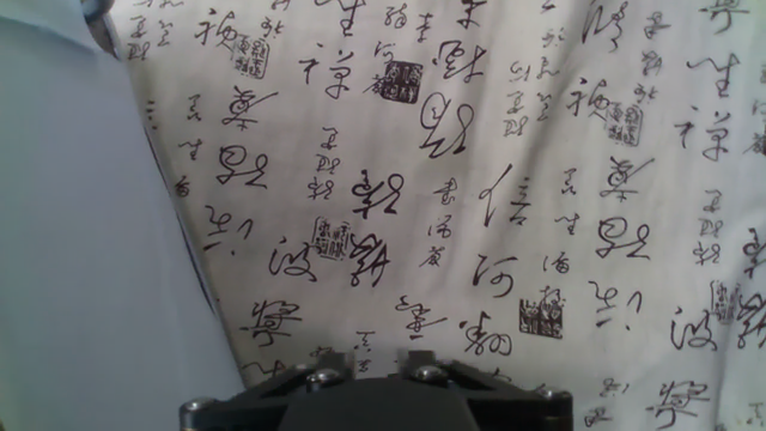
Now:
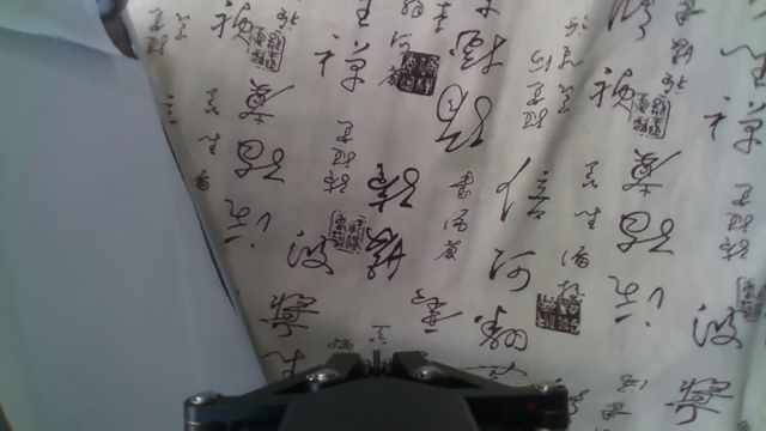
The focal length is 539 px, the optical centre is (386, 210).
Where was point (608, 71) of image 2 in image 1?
[584, 81]
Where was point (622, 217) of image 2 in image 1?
[601, 222]
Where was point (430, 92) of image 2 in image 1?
[413, 100]
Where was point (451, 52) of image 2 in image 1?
[434, 61]
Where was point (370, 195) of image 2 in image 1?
[354, 202]
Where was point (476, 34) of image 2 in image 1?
[458, 44]
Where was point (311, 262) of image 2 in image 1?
[294, 270]
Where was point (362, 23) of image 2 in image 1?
[346, 32]
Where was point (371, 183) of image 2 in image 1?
[355, 190]
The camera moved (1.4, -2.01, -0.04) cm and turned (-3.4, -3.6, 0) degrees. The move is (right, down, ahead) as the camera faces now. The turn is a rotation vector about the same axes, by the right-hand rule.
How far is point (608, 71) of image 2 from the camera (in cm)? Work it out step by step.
Match in image 1: (584, 81)
Lens distortion: small
With the camera's turn undone = (584, 81) rotated by (3.4, 3.6, 0) degrees = (627, 43)
Shift in y = 43 − 71 = -28 px
Pixels from centre = 43 − 210 = -167 px
Depth = (focal length × move down − pixels from centre × move ahead) / shift = (539 × (-2.01) − (-167) × (-0.04)) / (-28) = (-1083.39 − 6.68) / (-28) = -1090.07 / (-28) = 38.9 cm
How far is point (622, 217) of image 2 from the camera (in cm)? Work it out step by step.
Match in image 1: (601, 222)
Lens distortion: small
With the camera's turn undone = (601, 222) rotated by (3.4, 3.6, 0) degrees = (641, 190)
Shift in y = 190 − 217 = -27 px
Pixels from centre = 190 − 210 = -20 px
Depth = (focal length × move down − pixels from centre × move ahead) / shift = (539 × (-2.01) − (-20) × (-0.04)) / (-27) = (-1083.39 − 0.8) / (-27) = -1084.19 / (-27) = 40.2 cm
